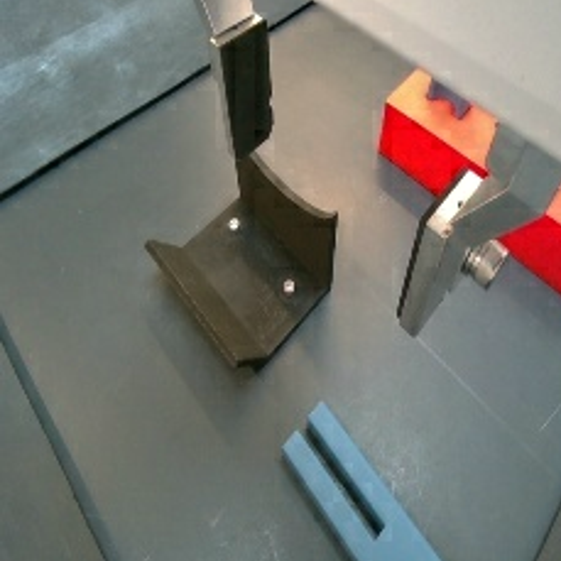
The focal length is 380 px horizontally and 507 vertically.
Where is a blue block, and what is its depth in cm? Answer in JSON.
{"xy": [388, 552], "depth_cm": 24.1}
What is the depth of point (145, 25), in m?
0.45
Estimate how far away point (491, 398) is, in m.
0.30
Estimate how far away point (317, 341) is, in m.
0.32
